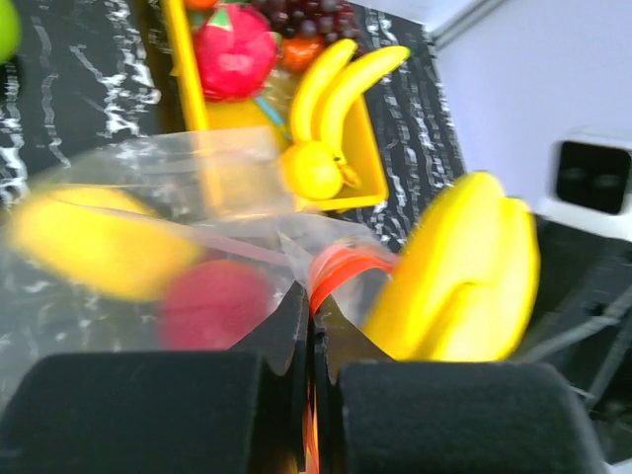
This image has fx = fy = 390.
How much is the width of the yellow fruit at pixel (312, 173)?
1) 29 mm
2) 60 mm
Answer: 2)
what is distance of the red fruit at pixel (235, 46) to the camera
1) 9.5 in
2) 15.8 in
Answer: 2)
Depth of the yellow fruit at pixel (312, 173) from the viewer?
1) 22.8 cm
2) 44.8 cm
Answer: 2)
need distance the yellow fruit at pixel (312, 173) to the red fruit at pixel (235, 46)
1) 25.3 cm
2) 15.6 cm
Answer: 2)
